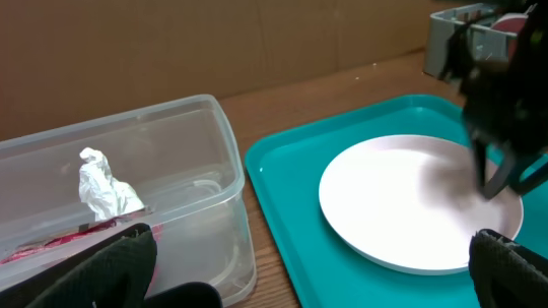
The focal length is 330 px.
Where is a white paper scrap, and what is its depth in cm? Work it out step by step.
Pixel: (105, 186)
Opposite edges: (79, 155), (121, 214)
Size in the image = √((121 − 79)² + (214 − 155)²) = 72 px
True size ≈ 6.6 cm
Depth = focal length × true size ÷ size in the image = 330 × 6.6 ÷ 72 = 30.2 cm
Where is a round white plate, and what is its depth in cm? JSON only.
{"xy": [396, 207], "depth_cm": 32.3}
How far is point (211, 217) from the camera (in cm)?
21.7
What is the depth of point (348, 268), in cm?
27.5
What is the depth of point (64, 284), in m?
0.06
